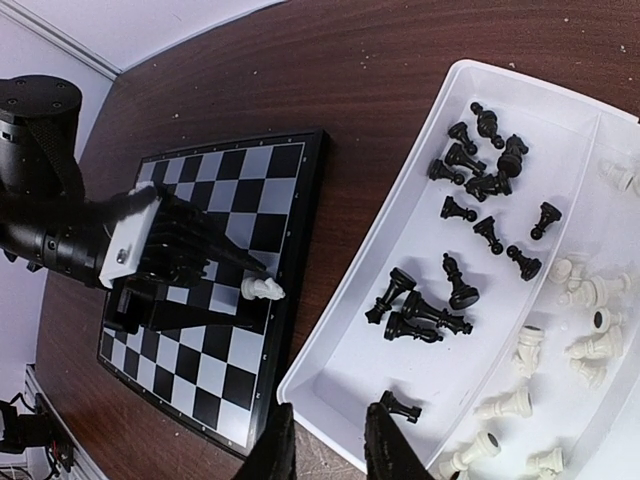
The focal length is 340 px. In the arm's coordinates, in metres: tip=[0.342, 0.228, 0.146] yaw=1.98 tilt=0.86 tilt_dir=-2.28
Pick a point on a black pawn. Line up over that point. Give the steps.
Black pawn: pixel (530, 265)
Going straight down, the gripper lands at: (422, 378)
Gap right in the image ≈ 0.076 m
Gap up in the image ≈ 0.063 m
Image right, in the arm's axes = (cos(yaw), sin(yaw)) = (cos(1.98), sin(1.98)) = (-0.398, 0.917)
Image up, in the arm's axes = (-sin(yaw), cos(yaw)) = (-0.917, -0.398)
Move = gap right × image right + gap up × image up = 0.076 × (-0.398, 0.917) + 0.063 × (-0.917, -0.398) = (-0.088, 0.045) m
New position = tip + move = (0.342, 0.228) + (-0.088, 0.045) = (0.254, 0.273) m
Length of the move = √((-0.088)² + 0.045²) = 0.099 m
Lined up before moving (within 0.02 m)? 0.099 ≥ 0.02, so no
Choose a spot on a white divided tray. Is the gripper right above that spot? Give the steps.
White divided tray: pixel (345, 365)
Going straight down, the gripper lands at: (422, 378)
Gap right in the image ≈ -0.054 m
Gap up in the image ≈ 0.011 m
Image right, in the arm's axes = (cos(yaw), sin(yaw)) = (cos(1.98), sin(1.98)) = (-0.398, 0.917)
Image up, in the arm's axes = (-sin(yaw), cos(yaw)) = (-0.917, -0.398)
Move = gap right × image right + gap up × image up = -0.054 × (-0.398, 0.917) + 0.011 × (-0.917, -0.398) = (0.011, -0.054) m
New position = tip + move = (0.342, 0.228) + (0.011, -0.054) = (0.353, 0.174) m
Length of the move = √(0.011² + (-0.054)²) = 0.055 m
Lined up (within 0.02 m)? 0.055 ≥ 0.02, so no
